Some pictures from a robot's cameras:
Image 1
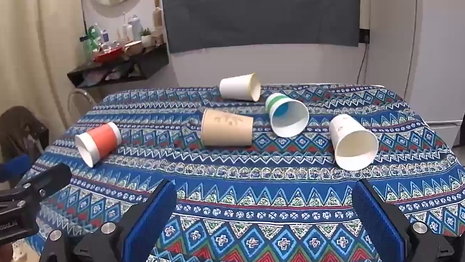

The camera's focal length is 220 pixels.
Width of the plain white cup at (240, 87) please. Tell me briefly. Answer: The plain white cup at (240, 87): about 6.2 cm.
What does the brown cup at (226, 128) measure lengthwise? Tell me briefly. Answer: Roughly 9.0 cm.
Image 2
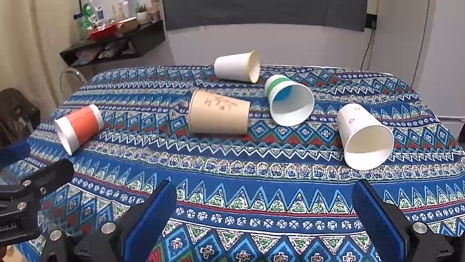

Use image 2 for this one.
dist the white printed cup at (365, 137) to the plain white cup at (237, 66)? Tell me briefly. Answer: Close to 30.5 cm.
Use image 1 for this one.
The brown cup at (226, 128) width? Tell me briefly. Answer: Best guess: 6.1 cm.
